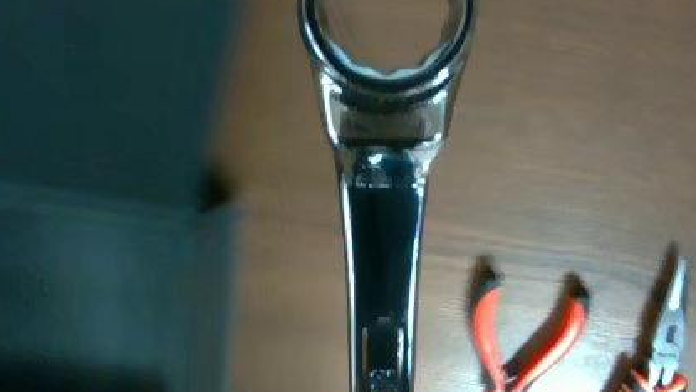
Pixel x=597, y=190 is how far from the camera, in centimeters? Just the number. 30.4
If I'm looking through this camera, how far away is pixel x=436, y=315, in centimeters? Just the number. 32.4
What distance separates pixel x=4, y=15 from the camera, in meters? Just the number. 0.265
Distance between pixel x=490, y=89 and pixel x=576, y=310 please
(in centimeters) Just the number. 13.7
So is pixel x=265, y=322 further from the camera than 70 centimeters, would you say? nope
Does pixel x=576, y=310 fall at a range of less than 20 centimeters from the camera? nope
